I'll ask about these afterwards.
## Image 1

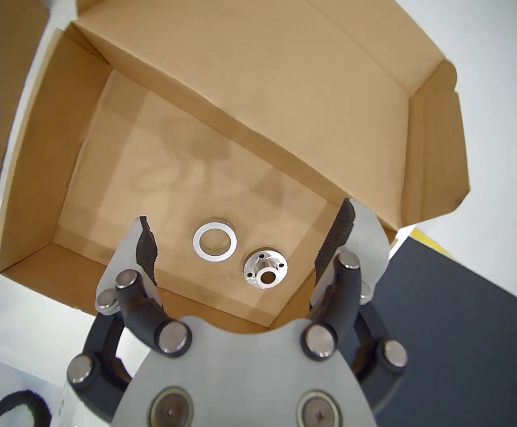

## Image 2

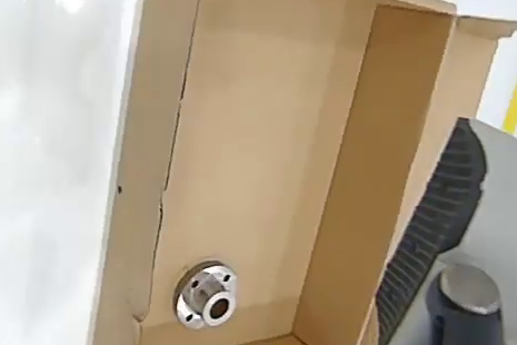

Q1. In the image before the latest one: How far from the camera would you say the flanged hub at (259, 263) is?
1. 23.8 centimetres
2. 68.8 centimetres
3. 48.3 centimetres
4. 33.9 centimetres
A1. 1

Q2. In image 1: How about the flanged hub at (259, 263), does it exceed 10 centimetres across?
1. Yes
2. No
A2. 2

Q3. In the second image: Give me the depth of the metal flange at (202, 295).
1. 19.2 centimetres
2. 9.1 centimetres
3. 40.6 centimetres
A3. 3

